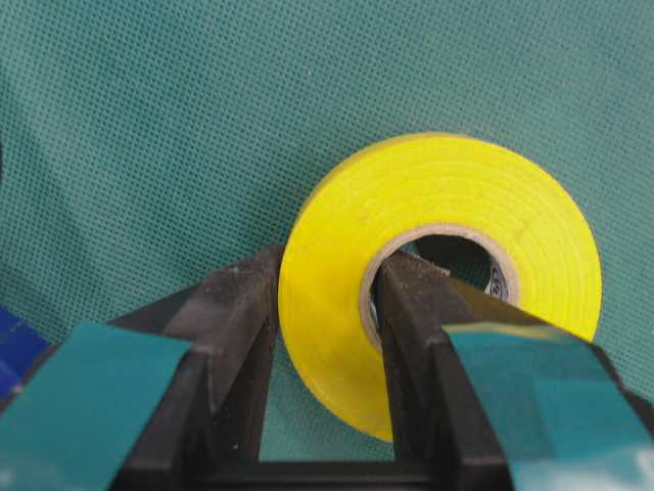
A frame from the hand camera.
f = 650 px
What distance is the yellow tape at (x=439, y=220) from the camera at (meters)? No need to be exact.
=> 0.13 m.
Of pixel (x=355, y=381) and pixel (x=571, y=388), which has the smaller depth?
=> Pixel (x=571, y=388).
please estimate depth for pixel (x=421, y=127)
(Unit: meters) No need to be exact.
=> 0.16 m.
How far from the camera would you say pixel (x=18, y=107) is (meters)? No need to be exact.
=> 0.16 m.
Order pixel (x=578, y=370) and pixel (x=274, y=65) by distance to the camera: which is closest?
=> Pixel (x=578, y=370).
